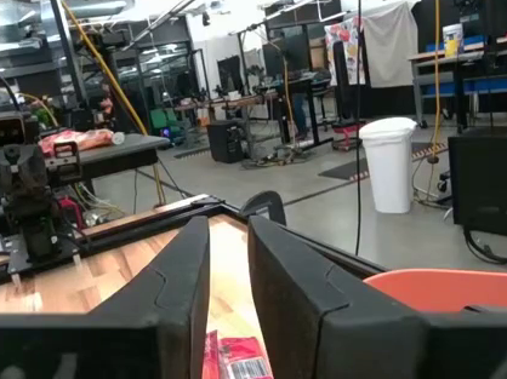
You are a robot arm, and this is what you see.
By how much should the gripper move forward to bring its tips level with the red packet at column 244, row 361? Approx. 18.7 cm.
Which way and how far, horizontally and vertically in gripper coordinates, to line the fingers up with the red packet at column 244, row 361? To line the gripper up with the red packet at column 244, row 361 in its own frame, it should move 3.6 cm to the right and 25.2 cm down.
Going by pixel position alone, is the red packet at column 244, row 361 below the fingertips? Yes.
